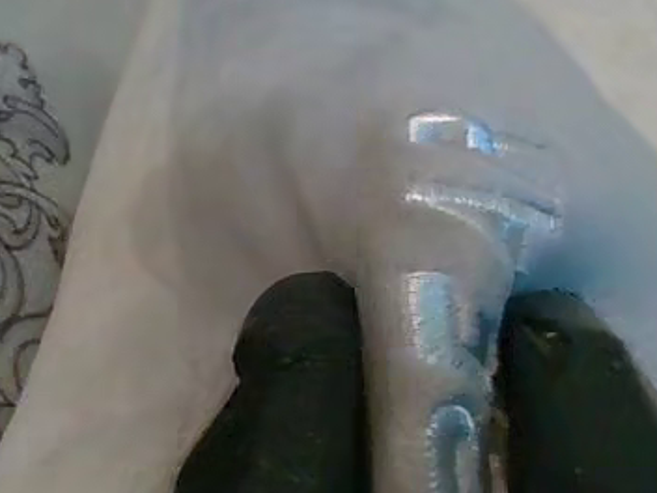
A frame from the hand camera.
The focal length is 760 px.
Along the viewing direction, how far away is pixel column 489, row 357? 7.4 cm
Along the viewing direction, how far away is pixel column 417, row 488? 6.5 cm
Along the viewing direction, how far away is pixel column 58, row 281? 22.3 cm
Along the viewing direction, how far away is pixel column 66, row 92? 28.9 cm
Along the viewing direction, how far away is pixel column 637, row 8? 52.7 cm
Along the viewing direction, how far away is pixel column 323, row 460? 6.1 cm
